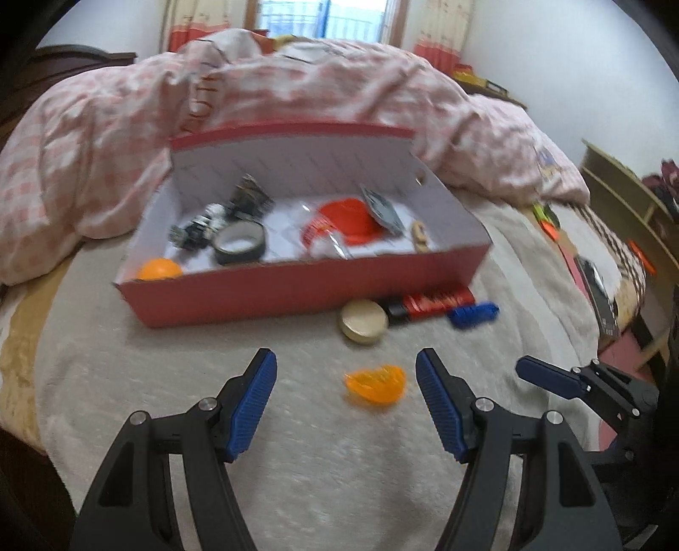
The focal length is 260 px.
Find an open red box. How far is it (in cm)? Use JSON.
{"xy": [297, 293], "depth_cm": 16.1}
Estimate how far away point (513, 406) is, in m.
0.144
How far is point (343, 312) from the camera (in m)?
0.171
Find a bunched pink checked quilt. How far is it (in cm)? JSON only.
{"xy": [297, 98], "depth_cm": 22.4}
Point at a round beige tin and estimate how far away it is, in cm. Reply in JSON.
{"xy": [363, 320], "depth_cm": 16.9}
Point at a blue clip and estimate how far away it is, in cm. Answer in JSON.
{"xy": [473, 316], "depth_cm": 18.5}
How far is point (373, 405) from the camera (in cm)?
14.2
